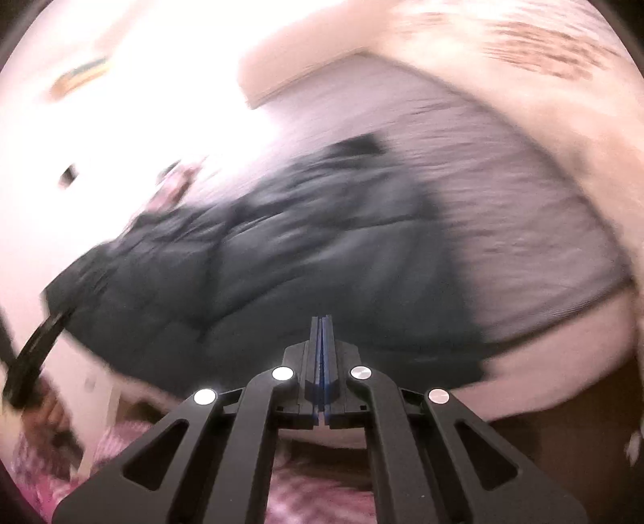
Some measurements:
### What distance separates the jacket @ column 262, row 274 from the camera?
That's 9.2 in.

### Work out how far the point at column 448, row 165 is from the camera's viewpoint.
I'd estimate 9.2 in.

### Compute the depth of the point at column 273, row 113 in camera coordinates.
Approximately 38.2 in.

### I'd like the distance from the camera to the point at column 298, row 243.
It's roughly 9.5 in from the lens.

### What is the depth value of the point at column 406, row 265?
The point at column 406, row 265 sits about 7.0 in away.

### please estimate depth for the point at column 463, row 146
9.5 in or so.

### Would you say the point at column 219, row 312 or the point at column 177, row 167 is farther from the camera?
Looks like the point at column 177, row 167.

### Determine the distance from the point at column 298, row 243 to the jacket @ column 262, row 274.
About 1.8 in.

